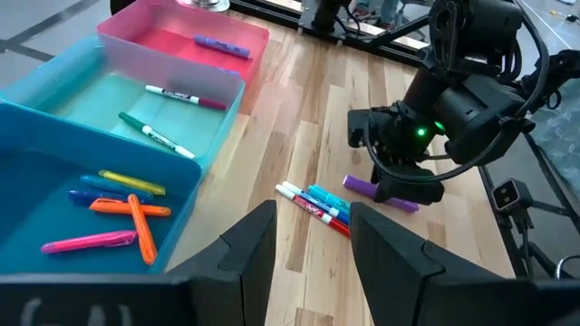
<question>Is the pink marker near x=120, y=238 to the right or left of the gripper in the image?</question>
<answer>Left</answer>
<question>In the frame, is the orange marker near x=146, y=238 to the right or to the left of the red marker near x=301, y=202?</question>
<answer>Left</answer>
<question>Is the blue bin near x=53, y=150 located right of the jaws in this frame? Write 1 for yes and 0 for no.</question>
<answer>0</answer>
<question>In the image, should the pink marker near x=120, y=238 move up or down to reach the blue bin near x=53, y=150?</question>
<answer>Up</answer>
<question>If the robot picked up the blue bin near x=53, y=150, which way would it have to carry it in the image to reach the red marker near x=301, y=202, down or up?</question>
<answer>Down</answer>
